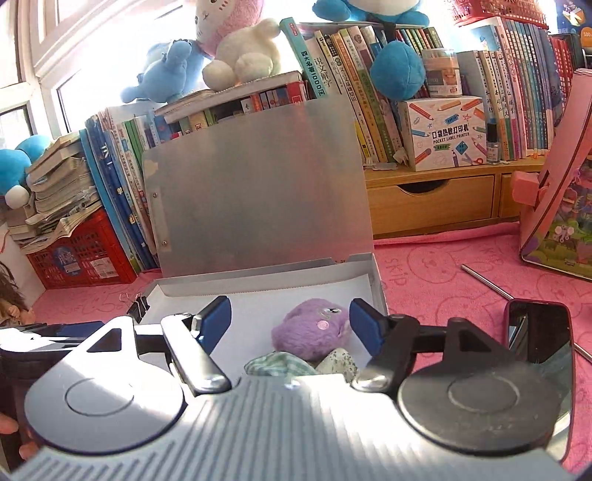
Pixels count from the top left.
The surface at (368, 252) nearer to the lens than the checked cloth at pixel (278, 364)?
No.
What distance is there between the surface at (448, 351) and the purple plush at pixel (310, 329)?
Somewhere around 15.4 centimetres.
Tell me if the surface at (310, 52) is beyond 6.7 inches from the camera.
Yes.
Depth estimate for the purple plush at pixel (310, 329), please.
Around 20.9 centimetres.
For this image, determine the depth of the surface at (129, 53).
It's roughly 46.1 centimetres from the lens.
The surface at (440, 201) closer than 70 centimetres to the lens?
Yes.
